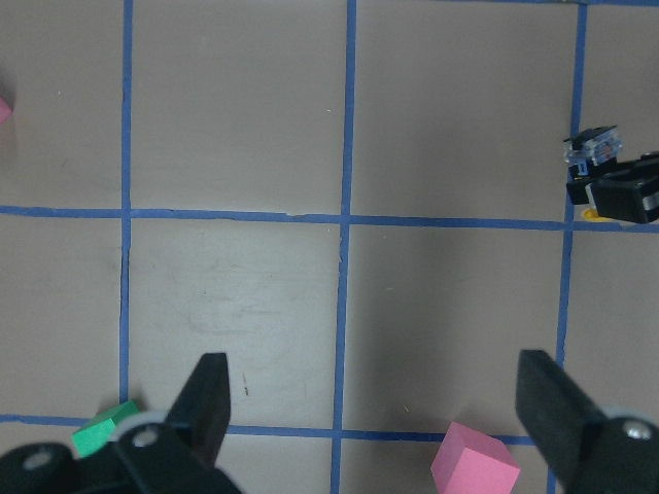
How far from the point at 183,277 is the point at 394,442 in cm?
29.5

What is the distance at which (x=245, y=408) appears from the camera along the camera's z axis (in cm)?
53.4

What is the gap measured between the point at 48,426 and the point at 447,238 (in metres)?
0.491

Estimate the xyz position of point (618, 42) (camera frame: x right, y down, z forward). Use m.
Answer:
(0.293, -0.212, 0.501)

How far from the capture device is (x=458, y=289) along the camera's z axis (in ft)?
1.707

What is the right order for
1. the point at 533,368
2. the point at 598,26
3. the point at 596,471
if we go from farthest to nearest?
1. the point at 598,26
2. the point at 533,368
3. the point at 596,471

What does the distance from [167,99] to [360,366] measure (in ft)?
1.169

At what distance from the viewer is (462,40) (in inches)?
19.86

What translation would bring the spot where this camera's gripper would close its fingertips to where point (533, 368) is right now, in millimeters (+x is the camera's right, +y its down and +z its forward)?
(42, -5, -28)

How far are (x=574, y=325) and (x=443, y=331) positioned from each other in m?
0.141

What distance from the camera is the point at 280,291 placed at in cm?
52.5

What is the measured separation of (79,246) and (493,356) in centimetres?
46.8

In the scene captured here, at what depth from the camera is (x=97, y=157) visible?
0.520 m

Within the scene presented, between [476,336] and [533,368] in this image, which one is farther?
[476,336]

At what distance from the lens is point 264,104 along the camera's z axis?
20.19 inches

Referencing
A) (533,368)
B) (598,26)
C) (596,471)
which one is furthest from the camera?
(598,26)

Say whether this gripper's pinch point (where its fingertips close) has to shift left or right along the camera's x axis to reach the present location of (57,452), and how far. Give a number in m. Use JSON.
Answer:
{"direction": "left", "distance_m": 0.067}

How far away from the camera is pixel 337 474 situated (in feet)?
1.757

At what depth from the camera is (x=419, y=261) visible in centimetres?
51.9

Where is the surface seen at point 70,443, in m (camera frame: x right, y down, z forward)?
(-0.301, 0.223, 0.540)

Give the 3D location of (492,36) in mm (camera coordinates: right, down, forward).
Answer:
(162, -219, 503)

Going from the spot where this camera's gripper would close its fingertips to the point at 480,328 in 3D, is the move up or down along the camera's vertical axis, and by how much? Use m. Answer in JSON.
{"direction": "down", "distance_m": 0.052}

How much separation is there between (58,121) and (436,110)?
406 millimetres

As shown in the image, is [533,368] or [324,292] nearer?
[533,368]

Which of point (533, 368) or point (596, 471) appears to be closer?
point (596, 471)

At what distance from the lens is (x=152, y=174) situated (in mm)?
520

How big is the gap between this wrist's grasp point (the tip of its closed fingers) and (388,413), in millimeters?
401
